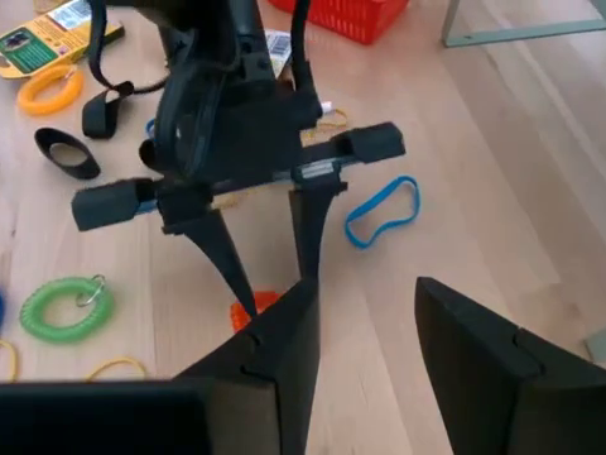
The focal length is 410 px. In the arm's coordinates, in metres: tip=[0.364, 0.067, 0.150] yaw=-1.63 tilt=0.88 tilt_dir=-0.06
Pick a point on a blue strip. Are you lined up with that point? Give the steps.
Blue strip: pixel (404, 178)
Spot straight below the gripper: (350, 389)
Error right in the picture ~ 0.045 m
Error up in the picture ~ 0.156 m
Picture right, in the arm's axes = (cos(yaw), sin(yaw)) = (cos(-1.63), sin(-1.63)) = (-0.059, -0.998)
Picture up, in the arm's axes = (-sin(yaw), cos(yaw)) = (0.998, -0.059)
Move = error right * picture right + error up * picture up = 0.045 * (-0.059, -0.998) + 0.156 * (0.998, -0.059) = (0.153, -0.054) m
Target = tip + move = (0.364, 0.067) + (0.153, -0.054) = (0.517, 0.013) m
Distance to move = sqrt(0.153**2 + (-0.054)**2) = 0.162 m
Lined up (within 0.02 m)? 0.162 >= 0.02, so no
